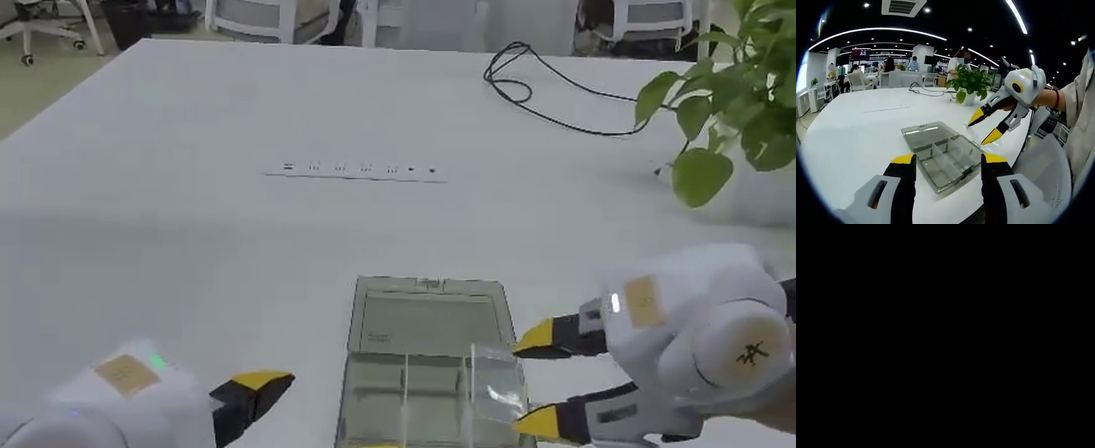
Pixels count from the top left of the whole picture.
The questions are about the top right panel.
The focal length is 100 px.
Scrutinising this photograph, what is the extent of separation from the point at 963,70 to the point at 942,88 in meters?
0.590

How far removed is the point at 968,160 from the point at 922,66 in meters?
5.050

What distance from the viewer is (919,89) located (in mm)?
1014

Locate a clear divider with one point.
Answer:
(936,160)

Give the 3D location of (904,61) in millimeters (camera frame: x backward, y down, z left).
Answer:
(-5142, -3128, 2723)

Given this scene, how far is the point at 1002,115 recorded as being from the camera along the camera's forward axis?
2.268ft

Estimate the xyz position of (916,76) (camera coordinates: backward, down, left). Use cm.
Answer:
(-114.4, -44.5, 39.8)

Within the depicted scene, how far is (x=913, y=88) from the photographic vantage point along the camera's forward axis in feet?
3.318

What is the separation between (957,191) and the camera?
0.543ft

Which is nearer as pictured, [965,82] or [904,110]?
[904,110]

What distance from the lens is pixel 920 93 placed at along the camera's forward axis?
85.9cm

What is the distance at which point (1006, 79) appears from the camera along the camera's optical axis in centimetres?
17.6

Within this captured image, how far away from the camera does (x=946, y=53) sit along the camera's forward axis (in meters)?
5.283

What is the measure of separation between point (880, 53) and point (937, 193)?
7156mm

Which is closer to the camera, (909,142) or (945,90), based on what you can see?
(909,142)

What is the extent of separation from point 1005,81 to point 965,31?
14.301 ft

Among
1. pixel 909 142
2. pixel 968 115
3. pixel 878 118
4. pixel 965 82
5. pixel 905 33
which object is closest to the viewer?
pixel 909 142

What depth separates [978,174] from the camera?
0.215m
